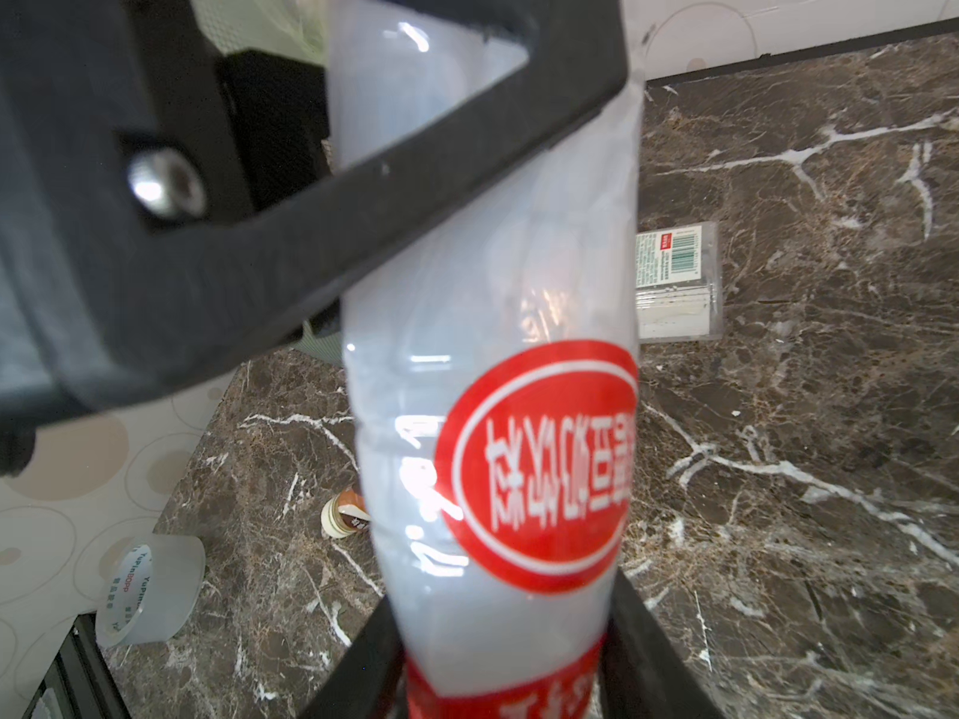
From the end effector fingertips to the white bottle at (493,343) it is 2.5 inches.
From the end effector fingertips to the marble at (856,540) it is 8.3 inches.
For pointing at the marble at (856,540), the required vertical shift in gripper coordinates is down.
